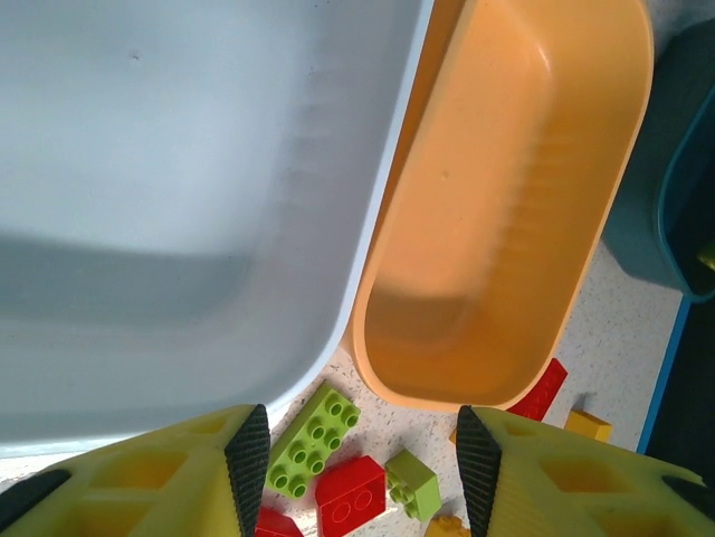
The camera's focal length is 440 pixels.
What depth would a depth sensor at the camera report for point (188, 150)? Use a full sentence.
=> Judging by eye, point (188, 150) is 180 mm from the camera.
Locate the white tray with one point.
=> (169, 168)
what's the real distance point (581, 439) to point (492, 318)
Use a full sentence.
=> The vector from point (581, 439) to point (492, 318) has a length of 223 mm.
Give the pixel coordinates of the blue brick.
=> This photo doesn't show any blue brick.
Estimate how far point (525, 297) lies from the red brick at (355, 493) in the physical scene. Use a full sentence.
=> In the real scene, the red brick at (355, 493) and point (525, 297) are separated by 161 mm, point to point.
Would you say point (677, 382) or the green brick at (313, 440) is farther from the camera? Use a full sentence.
=> Between point (677, 382) and the green brick at (313, 440), the greater distance from the camera belongs to point (677, 382).
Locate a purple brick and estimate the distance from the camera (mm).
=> There isn't a purple brick in this view.
